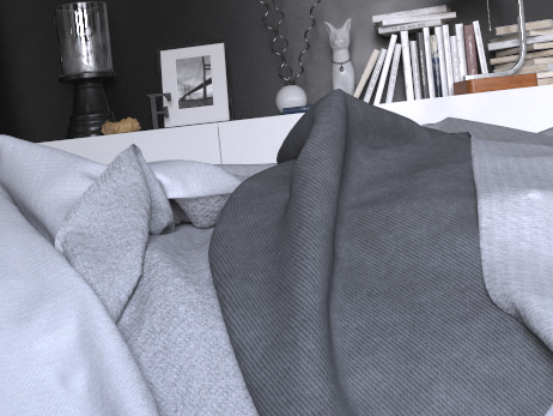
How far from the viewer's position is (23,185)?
4.73ft

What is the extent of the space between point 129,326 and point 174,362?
0.09 metres

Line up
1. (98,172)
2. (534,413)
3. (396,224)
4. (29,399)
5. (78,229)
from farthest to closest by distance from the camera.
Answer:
(98,172) → (78,229) → (396,224) → (29,399) → (534,413)

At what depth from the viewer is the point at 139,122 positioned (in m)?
5.04

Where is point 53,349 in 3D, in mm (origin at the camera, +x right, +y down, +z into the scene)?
(-239, 152, 1122)

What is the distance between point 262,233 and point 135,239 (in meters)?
0.16

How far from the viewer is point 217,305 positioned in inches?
45.3

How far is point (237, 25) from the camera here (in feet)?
16.3

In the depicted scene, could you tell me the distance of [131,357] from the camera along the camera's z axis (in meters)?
1.08

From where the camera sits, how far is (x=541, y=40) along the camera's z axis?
449 centimetres

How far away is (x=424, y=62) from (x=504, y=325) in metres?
3.60

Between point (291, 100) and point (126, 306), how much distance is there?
3.45m

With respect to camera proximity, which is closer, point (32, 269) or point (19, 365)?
point (19, 365)

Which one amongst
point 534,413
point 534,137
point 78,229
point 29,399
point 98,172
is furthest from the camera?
point 534,137

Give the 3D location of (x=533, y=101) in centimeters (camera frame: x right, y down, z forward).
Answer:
(98, -41, 424)

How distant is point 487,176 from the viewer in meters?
1.24

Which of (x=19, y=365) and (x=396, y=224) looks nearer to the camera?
(x=19, y=365)

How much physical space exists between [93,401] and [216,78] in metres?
3.94

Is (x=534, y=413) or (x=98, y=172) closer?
(x=534, y=413)

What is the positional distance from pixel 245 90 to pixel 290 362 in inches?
159

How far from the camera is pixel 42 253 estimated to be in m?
1.23

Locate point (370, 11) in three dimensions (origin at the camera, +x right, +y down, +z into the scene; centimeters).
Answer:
(42, -89, 492)

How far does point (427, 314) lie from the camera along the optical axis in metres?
1.07
